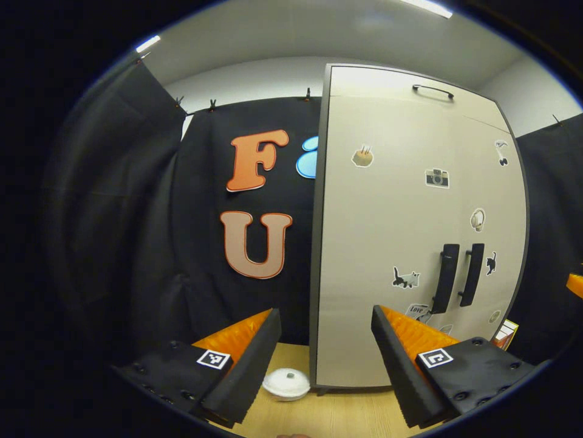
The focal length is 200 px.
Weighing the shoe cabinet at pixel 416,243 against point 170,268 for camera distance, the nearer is the shoe cabinet at pixel 416,243.
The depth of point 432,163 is 0.299 m.
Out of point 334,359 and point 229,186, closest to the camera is point 334,359.
